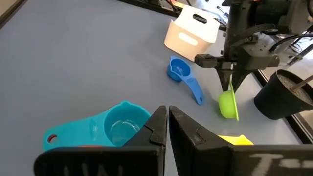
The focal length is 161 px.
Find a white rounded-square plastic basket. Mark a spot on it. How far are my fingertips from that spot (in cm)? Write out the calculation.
Where the fingertips would meet: at (171, 115), depth ≈ 10.9 cm
White rounded-square plastic basket: at (190, 32), depth ≈ 42.7 cm
Ahead = object depth - fingertip depth = 42.7 - 10.9 = 31.8 cm
Right of the fingertips ≈ 8.2 cm
Down from the fingertips ≈ -16.7 cm
Total distance = √(ahead² + right² + down²) = √(31.8² + 8.2² + (-16.7)²) = 36.8 cm
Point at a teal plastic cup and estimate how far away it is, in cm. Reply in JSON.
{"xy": [115, 124], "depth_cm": 24.1}
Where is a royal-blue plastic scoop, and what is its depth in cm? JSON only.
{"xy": [183, 73], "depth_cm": 41.1}
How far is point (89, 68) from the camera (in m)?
0.34
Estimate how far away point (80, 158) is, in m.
0.04
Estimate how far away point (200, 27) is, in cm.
48.9
